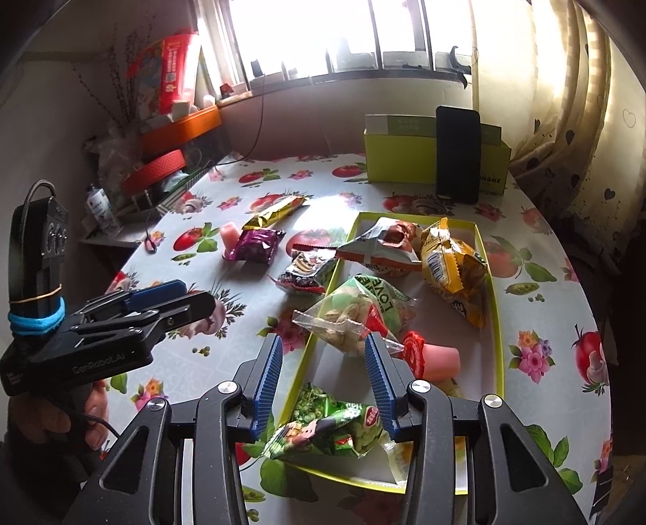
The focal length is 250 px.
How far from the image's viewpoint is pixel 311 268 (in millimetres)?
264

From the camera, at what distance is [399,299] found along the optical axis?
0.203 m

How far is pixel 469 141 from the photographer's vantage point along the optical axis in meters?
0.304

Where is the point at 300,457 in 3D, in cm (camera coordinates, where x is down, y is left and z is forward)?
(12.7, 1.5, 13.8)

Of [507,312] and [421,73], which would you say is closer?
[507,312]

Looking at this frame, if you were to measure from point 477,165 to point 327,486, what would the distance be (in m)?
0.453

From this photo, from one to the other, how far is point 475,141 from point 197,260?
1.591 feet

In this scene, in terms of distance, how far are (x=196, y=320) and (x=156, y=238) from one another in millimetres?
406

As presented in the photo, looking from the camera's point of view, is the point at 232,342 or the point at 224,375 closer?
the point at 224,375

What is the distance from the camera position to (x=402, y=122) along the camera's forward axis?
0.345 meters

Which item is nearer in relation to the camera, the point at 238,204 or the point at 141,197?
the point at 238,204

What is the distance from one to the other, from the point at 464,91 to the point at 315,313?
0.666m

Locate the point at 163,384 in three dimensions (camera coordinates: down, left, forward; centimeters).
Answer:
(12.1, 17.4, 21.2)

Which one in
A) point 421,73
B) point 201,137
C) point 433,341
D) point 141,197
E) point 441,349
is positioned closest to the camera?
point 441,349

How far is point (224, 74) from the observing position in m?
0.638

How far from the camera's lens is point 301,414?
0.515 feet

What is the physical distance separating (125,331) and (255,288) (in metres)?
0.198

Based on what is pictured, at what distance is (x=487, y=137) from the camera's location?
0.981ft

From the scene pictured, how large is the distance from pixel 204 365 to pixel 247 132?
0.766 metres

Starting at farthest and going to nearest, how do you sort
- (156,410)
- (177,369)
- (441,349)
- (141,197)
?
(141,197)
(177,369)
(441,349)
(156,410)

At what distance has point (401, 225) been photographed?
230 mm

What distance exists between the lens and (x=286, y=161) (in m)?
0.610

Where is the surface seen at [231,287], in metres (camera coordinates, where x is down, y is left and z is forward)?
(0.016, 0.115, 0.301)
